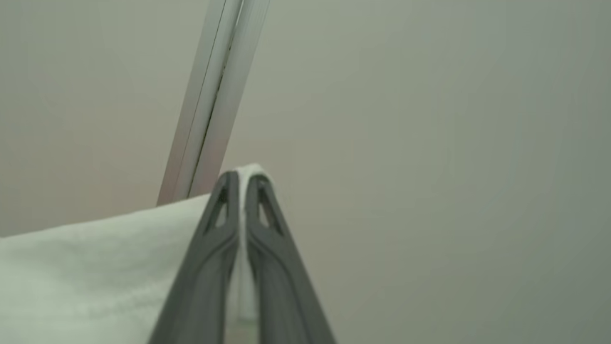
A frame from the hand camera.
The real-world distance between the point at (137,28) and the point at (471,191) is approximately 0.471 meters.
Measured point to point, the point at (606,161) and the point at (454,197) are 0.183 meters apart.
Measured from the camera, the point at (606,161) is 0.466 meters away.
